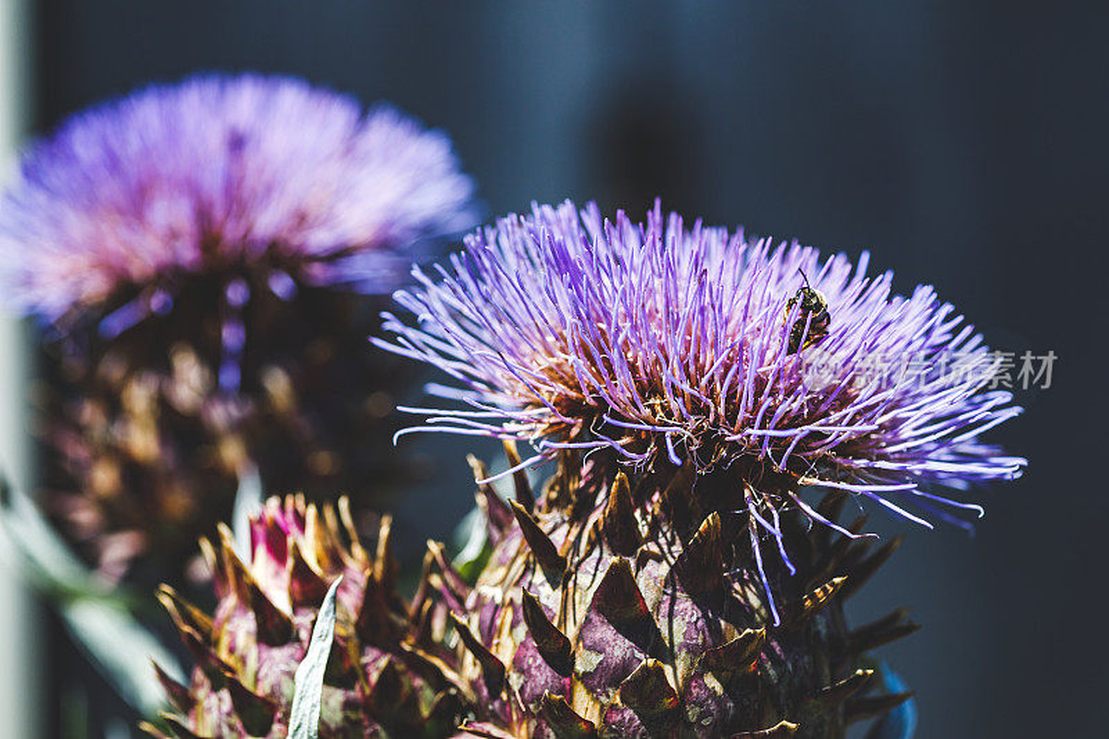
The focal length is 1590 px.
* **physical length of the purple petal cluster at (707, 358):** 101mm
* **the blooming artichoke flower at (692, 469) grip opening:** 86mm
